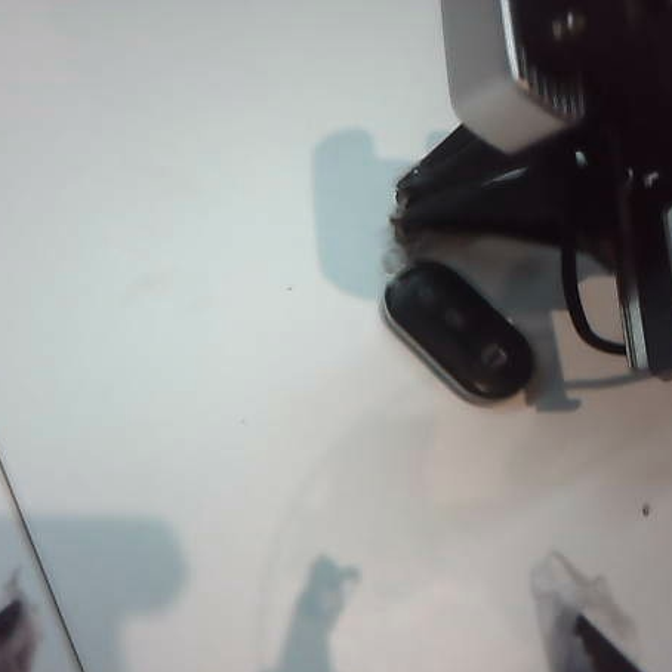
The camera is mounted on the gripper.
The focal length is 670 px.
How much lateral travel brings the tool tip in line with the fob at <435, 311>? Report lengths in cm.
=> Right by 4.1 cm.
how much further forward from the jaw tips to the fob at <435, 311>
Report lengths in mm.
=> 177 mm.
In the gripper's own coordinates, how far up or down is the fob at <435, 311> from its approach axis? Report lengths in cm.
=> Down by 3.4 cm.
